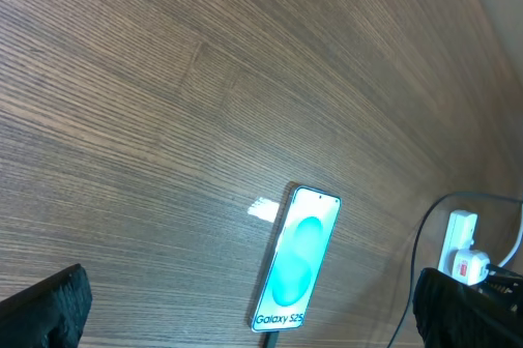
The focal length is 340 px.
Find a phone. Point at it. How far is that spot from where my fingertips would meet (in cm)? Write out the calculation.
Where the fingertips would meet: at (253, 284), depth ≈ 9.5 cm
Phone: at (313, 207), depth ≈ 33.1 cm
Forward = object depth − fingertip depth = 33.1 − 9.5 = 23.6 cm
Right of the fingertips ≈ 5.6 cm
Down from the fingertips ≈ 0.8 cm
Total distance = √(forward² + right² + down²) = √(23.6² + 5.6² + 0.8²) = 24.3 cm
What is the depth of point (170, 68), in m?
0.232
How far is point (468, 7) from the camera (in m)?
0.458
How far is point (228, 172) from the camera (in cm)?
27.4
